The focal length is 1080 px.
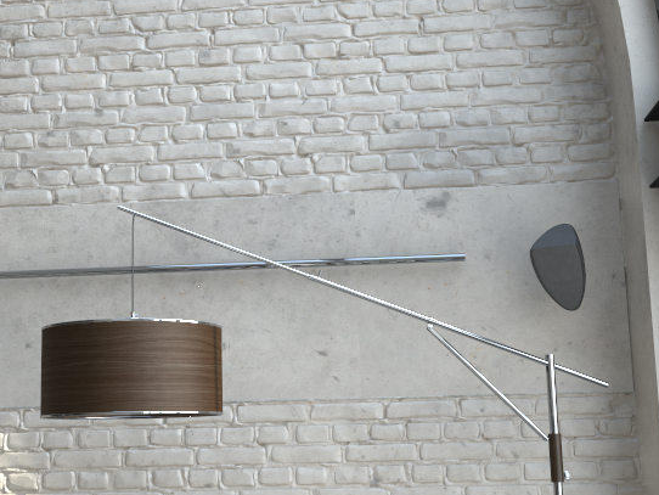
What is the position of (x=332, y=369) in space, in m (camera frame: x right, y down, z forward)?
(0.01, 0.45, 3.99)

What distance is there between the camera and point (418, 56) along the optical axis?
418 centimetres

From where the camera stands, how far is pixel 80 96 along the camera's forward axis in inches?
167

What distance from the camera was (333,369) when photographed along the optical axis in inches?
157

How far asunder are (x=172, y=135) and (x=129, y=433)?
116 centimetres

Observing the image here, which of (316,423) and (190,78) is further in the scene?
(190,78)

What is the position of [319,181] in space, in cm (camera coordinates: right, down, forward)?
(-4, -25, 412)

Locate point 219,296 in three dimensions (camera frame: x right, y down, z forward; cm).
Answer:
(-42, 18, 406)

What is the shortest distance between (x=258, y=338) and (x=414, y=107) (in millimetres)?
1065

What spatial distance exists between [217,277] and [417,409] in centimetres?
90

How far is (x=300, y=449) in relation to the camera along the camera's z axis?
13.0 ft

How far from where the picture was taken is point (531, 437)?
12.8 ft

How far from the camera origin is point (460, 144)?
162 inches

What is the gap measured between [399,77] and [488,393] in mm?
1249

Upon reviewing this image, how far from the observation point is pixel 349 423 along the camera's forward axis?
13.0 ft

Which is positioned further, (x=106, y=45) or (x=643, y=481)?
(x=106, y=45)

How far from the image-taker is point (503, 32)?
4.19 m

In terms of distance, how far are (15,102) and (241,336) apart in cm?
132

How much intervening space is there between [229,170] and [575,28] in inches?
56.5

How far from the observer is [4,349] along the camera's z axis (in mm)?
4076
